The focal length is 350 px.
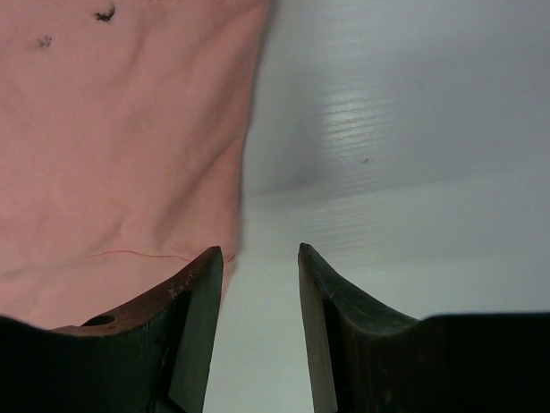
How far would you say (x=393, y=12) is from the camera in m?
0.129

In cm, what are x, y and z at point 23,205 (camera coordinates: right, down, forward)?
(-12.6, -0.1, 17.4)

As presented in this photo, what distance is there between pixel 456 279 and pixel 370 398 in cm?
17.2

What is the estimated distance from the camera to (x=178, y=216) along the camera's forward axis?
0.176m

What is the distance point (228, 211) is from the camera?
175 millimetres

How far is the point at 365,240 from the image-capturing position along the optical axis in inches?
7.32

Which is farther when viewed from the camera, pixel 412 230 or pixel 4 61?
pixel 412 230

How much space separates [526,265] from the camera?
193mm

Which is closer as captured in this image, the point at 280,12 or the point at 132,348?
the point at 132,348

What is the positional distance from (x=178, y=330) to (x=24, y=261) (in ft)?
0.534

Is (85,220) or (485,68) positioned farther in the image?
(85,220)

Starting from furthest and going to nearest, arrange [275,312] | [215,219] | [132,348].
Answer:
[275,312]
[215,219]
[132,348]

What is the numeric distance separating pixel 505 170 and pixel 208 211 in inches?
5.56

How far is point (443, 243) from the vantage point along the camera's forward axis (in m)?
0.186

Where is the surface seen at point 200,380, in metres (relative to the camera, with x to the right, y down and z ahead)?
(-0.022, 0.052, 0.104)

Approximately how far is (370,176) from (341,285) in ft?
0.264

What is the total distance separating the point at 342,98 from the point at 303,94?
0.053 ft

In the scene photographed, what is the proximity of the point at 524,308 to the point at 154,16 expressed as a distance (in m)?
0.249

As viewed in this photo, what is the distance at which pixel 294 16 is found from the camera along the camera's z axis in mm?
130

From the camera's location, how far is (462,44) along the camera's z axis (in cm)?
13.5

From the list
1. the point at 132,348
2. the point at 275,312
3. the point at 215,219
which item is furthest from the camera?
the point at 275,312

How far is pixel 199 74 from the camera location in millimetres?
139

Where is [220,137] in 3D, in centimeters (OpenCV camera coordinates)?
(-2.4, -3.0, 15.3)
